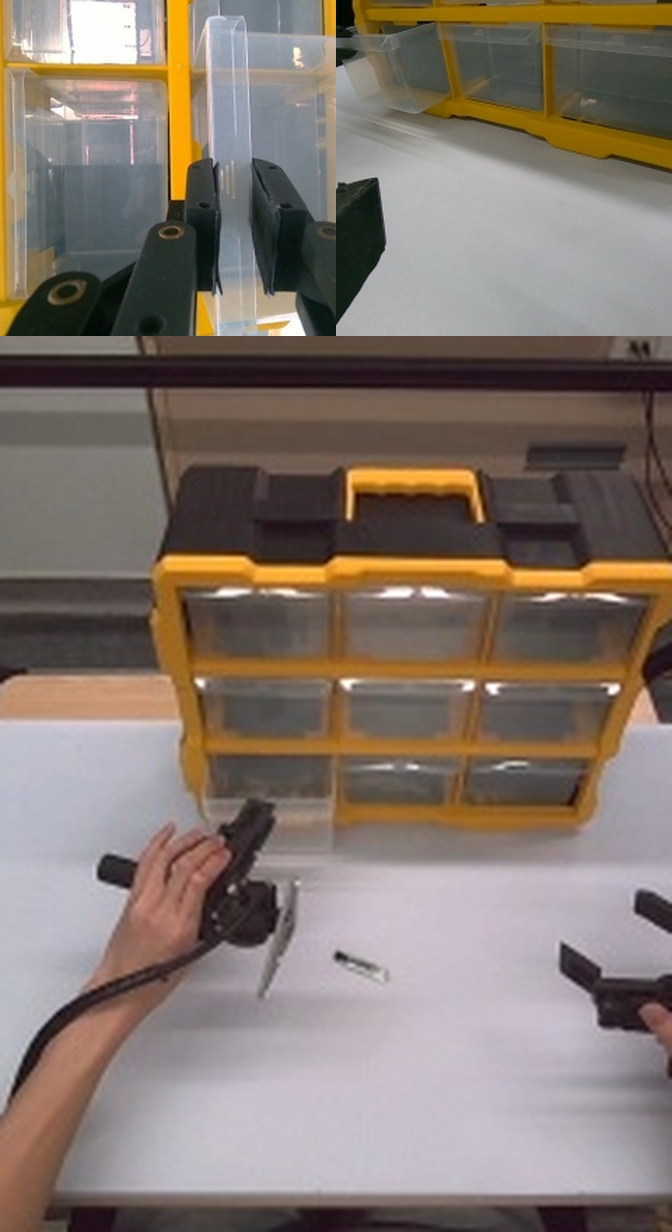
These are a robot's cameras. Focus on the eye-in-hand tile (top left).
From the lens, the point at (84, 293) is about 0.06 m away.
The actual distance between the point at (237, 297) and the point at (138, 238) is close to 0.11 m.
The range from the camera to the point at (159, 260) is 0.06 m.
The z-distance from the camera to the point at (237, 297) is 0.09 m.
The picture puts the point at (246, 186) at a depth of 0.09 m.
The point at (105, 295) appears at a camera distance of 0.06 m.
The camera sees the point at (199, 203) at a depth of 0.08 m.
